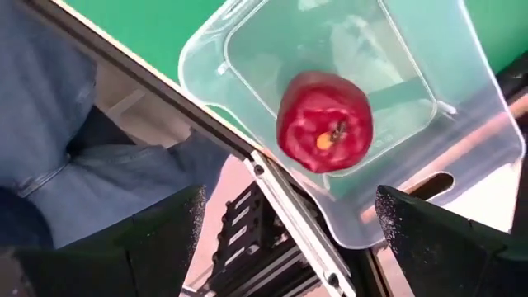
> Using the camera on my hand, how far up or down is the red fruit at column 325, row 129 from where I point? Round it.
Up 1 cm
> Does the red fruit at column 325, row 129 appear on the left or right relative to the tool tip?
Right
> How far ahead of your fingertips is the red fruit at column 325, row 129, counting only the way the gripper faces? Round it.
Approximately 6 cm
